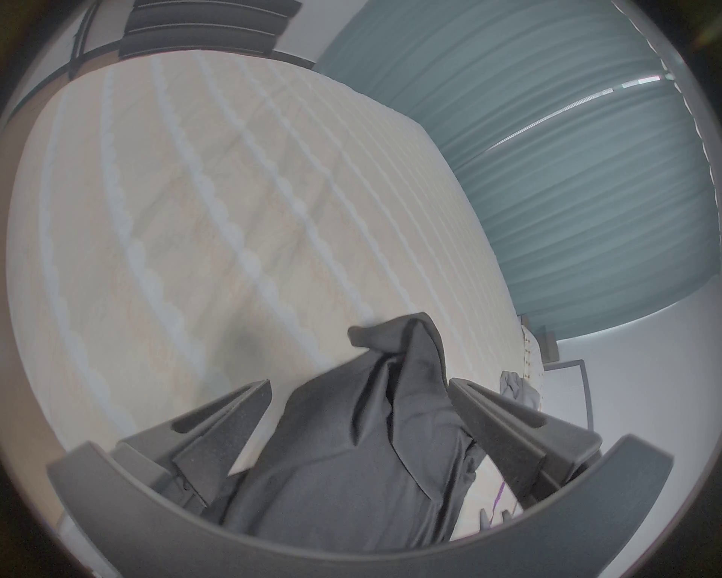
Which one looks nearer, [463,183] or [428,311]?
[428,311]

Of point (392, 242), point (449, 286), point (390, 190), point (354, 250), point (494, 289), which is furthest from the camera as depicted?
point (494, 289)

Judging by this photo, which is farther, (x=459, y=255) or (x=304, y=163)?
(x=459, y=255)

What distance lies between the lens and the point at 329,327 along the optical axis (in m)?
0.184

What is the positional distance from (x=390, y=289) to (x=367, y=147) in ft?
0.980

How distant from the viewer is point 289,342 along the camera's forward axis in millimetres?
155

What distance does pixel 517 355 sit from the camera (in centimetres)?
81.5

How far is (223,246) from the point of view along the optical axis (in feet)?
0.449

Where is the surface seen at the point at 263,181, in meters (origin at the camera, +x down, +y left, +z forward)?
(-0.112, 0.100, 0.174)

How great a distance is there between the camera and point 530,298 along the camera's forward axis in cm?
127.2

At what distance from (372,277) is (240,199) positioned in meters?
0.167

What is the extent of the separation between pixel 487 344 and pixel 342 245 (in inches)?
20.31

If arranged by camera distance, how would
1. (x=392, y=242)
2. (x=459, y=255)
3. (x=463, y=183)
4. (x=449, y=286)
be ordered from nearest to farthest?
1. (x=392, y=242)
2. (x=449, y=286)
3. (x=459, y=255)
4. (x=463, y=183)

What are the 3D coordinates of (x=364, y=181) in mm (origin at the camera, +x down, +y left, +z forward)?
(-173, -6, 291)

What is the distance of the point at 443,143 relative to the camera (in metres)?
1.105

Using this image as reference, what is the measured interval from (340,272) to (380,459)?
0.702ft

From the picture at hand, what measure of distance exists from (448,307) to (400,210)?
0.205m

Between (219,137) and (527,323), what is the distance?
2041 millimetres

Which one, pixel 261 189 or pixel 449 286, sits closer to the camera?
pixel 261 189

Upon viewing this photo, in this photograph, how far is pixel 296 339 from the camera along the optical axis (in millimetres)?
159

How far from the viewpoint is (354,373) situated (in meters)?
0.184

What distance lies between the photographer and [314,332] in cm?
17.2

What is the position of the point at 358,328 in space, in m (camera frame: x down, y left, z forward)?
(0.042, 0.002, 0.204)
